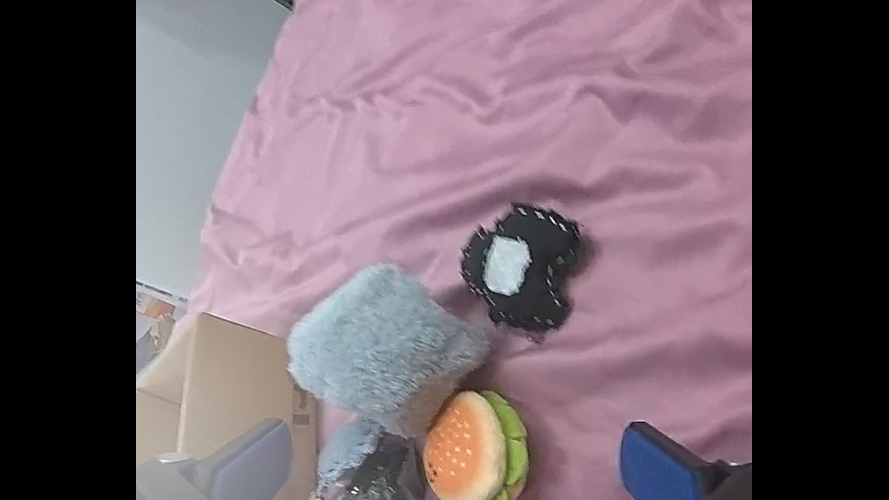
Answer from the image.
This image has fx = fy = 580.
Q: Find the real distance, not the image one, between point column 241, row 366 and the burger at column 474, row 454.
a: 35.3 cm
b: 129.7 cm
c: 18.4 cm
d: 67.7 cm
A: c
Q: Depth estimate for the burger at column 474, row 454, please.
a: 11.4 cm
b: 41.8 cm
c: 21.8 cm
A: c
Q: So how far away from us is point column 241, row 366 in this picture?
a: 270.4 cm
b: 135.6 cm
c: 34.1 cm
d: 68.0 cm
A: c
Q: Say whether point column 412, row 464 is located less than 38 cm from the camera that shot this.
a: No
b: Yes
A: b
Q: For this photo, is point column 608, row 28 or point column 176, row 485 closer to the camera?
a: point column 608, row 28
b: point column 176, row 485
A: b
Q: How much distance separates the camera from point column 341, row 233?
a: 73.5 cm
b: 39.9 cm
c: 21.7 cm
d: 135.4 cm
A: b
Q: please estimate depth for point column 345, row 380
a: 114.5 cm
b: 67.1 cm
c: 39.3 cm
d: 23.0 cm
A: d
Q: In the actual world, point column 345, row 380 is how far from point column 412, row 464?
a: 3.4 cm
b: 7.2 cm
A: b
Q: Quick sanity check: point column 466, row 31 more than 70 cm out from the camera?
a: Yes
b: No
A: b
